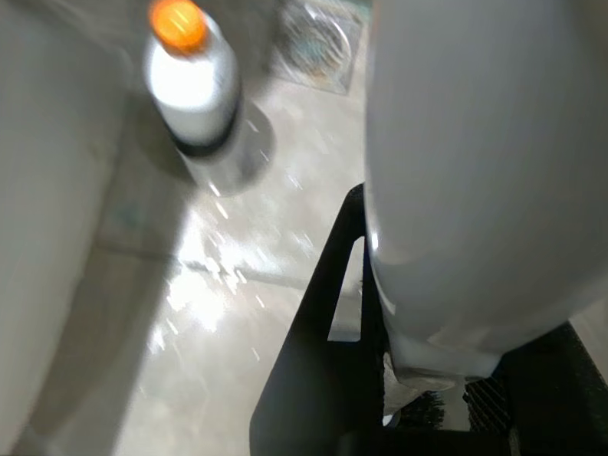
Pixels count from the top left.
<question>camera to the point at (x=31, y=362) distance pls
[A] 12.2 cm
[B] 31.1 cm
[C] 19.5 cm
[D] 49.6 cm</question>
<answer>[D]</answer>
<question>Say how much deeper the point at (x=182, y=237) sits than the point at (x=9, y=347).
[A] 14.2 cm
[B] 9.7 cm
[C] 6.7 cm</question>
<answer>[B]</answer>
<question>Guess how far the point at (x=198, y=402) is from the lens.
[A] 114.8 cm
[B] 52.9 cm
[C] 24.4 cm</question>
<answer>[B]</answer>
